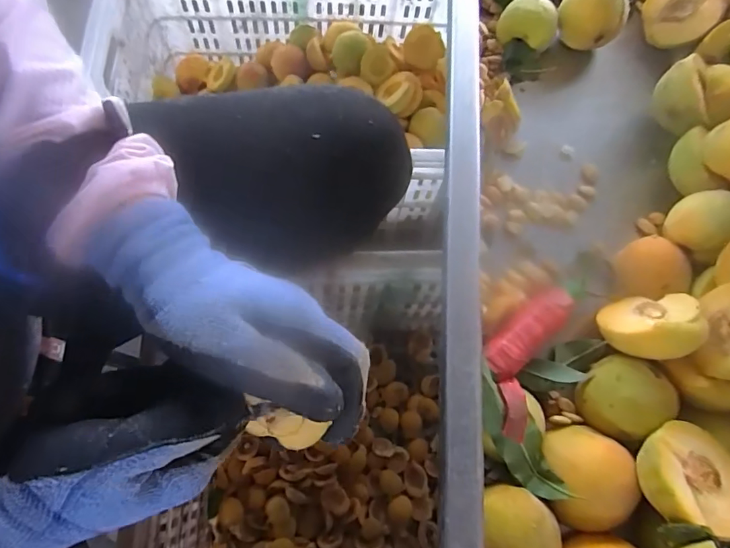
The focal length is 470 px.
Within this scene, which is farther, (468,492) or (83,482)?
(468,492)

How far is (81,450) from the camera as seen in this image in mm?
203

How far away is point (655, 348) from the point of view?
1.007 ft

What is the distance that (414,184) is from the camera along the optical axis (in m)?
0.633

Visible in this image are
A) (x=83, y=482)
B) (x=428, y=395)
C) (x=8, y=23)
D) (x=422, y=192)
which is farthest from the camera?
(x=428, y=395)

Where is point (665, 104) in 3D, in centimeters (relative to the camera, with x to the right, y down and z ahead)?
(24.7, -13.9, 40.1)

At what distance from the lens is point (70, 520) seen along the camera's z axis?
20.3cm

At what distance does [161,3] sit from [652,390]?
2.727 feet

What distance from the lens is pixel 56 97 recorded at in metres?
0.228

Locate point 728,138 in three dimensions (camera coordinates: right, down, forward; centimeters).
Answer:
(25.5, -9.5, 34.5)

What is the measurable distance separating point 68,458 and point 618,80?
51.7 centimetres

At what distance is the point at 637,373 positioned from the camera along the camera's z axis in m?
0.308

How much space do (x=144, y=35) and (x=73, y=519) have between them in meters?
0.742

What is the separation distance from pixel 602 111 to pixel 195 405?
422 mm

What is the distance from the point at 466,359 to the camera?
0.282m

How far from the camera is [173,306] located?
0.700 feet

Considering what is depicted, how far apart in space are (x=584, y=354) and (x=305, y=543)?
465mm

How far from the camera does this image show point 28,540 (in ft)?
0.660

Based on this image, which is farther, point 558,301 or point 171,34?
point 171,34

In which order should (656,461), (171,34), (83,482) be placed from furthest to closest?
(171,34) → (656,461) → (83,482)

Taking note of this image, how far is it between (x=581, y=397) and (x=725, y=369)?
8.3cm

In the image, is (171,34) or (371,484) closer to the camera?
(371,484)

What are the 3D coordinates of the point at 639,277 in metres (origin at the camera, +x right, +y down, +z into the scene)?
(0.201, 0.003, 0.356)
